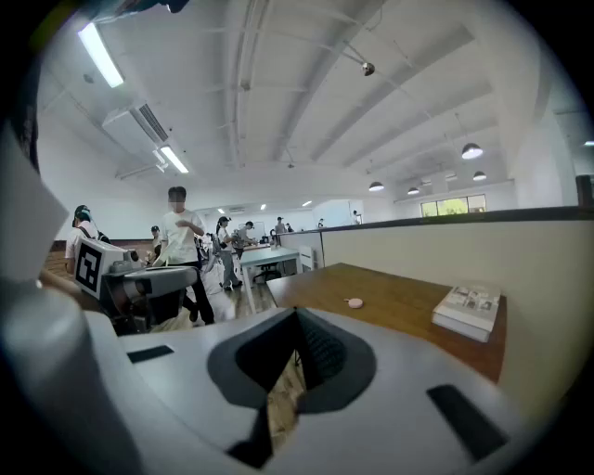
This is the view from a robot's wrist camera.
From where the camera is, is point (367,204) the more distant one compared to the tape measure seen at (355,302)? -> yes
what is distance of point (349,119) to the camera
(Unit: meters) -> approx. 2.792 m
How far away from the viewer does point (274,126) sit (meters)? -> approx. 2.783 m
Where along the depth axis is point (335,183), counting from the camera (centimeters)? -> approx. 491.7 cm
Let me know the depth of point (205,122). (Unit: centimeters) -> approx. 202.5 cm
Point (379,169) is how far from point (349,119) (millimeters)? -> approx. 2745 mm
